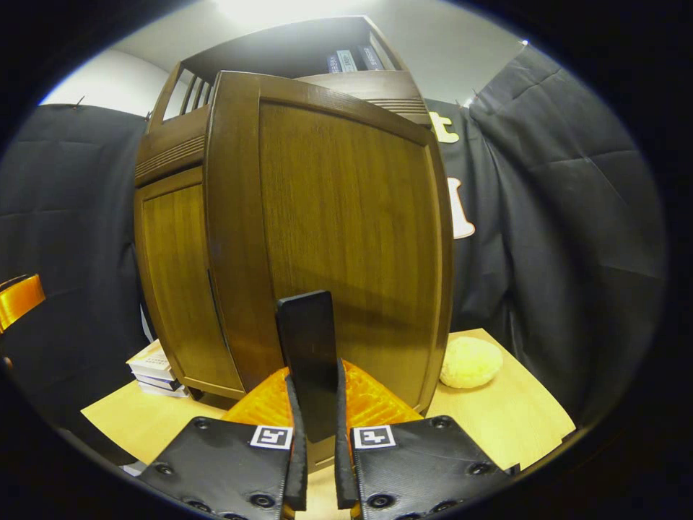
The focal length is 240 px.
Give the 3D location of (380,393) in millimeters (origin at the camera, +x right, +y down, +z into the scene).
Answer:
(19, 76, 99)

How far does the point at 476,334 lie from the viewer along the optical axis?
2.570ft

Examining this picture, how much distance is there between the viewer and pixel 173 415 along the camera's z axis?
1.076ft

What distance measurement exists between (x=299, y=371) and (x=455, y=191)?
1120 millimetres

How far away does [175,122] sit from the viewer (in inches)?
11.24

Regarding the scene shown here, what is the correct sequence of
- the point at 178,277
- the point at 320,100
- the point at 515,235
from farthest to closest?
the point at 515,235
the point at 178,277
the point at 320,100

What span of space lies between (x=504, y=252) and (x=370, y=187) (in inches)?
40.30

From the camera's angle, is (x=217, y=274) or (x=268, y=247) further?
(x=268, y=247)

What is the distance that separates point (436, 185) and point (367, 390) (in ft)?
0.848

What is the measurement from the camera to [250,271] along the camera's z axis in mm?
133

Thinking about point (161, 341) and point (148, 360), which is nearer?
point (161, 341)

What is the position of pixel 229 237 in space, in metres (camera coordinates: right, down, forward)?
(-0.067, -0.015, 0.122)

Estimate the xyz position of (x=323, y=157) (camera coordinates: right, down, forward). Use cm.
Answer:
(-1.6, -9.1, 16.5)

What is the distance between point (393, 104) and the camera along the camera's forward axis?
0.268m

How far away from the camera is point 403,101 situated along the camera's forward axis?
26.7 cm

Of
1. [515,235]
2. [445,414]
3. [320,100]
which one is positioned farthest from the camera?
[515,235]

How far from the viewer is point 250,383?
5.13 inches

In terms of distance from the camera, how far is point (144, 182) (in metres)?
0.295

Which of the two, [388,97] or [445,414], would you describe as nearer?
[388,97]

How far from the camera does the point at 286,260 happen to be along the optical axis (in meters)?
0.152

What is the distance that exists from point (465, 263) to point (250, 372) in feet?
3.501

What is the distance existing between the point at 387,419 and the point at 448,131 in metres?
1.411

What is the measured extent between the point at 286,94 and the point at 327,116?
0.137ft
